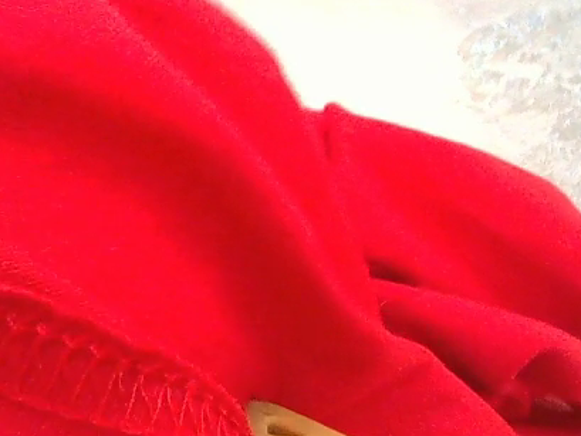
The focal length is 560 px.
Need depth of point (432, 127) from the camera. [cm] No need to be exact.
About 41 cm.
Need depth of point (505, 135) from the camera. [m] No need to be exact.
About 0.38 m.
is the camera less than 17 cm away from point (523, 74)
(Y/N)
N.
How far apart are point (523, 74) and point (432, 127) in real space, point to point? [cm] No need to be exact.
About 7 cm.
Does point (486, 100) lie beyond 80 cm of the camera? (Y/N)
N.
